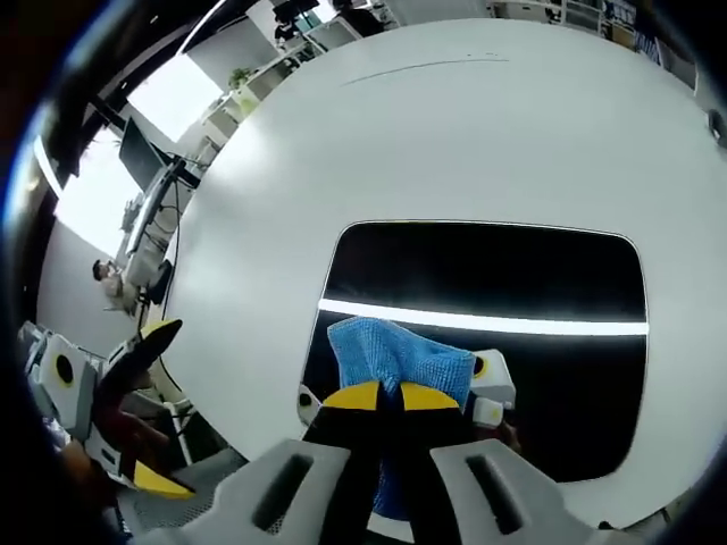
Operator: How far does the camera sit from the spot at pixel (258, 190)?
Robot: Its depth is about 12 in.
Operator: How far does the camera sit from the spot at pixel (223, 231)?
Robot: Its depth is about 12 in.
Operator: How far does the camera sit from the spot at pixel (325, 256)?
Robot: Its depth is about 8 in.
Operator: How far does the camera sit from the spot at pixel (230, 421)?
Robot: Its depth is about 7 in.
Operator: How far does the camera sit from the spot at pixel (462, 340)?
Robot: Its depth is about 5 in.
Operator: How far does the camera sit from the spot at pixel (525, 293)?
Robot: Its depth is about 5 in.
